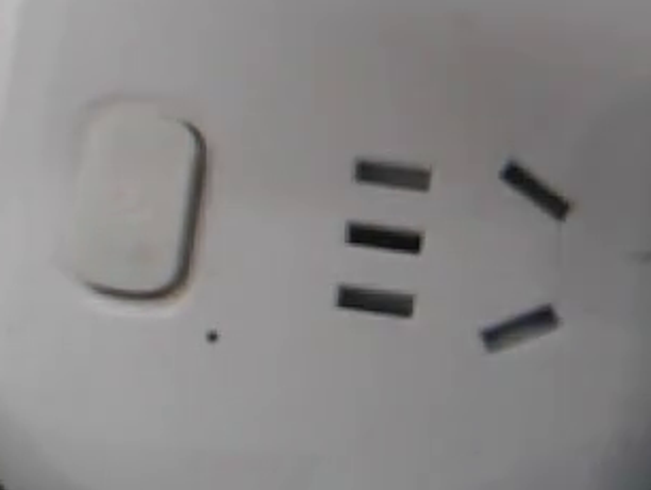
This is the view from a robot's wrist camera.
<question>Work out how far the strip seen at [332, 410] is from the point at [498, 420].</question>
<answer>1.5 centimeters</answer>
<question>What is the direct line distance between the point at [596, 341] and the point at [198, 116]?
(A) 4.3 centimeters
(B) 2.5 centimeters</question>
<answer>A</answer>
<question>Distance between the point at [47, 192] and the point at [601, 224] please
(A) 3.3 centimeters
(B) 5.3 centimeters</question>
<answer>B</answer>
